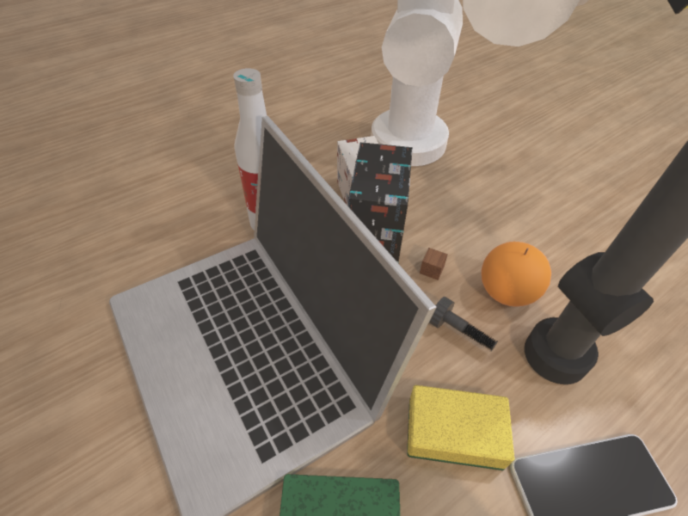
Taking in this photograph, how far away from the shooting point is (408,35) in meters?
0.620

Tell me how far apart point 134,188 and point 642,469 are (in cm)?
76.5

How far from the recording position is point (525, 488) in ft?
1.454

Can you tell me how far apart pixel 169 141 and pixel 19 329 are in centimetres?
39.9

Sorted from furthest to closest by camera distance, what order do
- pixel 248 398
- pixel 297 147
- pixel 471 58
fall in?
pixel 471 58 → pixel 297 147 → pixel 248 398

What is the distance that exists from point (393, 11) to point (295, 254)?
927 mm

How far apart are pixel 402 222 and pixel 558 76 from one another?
71.5 cm

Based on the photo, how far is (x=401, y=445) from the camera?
1.560 ft

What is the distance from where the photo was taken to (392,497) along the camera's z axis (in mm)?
422

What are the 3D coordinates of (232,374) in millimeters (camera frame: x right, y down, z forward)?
(-125, 131, 511)

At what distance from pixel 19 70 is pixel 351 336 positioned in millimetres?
983

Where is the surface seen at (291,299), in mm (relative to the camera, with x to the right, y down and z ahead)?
(-66, 53, 579)

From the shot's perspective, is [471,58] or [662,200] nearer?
[662,200]

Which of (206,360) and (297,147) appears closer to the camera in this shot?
(206,360)

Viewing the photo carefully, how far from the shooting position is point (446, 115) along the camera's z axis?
875 millimetres

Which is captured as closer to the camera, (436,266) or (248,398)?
(248,398)

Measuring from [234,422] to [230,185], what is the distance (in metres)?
0.396

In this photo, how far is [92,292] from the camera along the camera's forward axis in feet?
1.958

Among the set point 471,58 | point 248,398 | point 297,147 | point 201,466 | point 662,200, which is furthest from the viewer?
point 471,58

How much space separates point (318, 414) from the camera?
48.3cm

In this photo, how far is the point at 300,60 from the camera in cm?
100.8

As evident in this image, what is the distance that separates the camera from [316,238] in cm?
48.1

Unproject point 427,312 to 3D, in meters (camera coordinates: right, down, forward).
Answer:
(0.066, 0.043, 0.355)
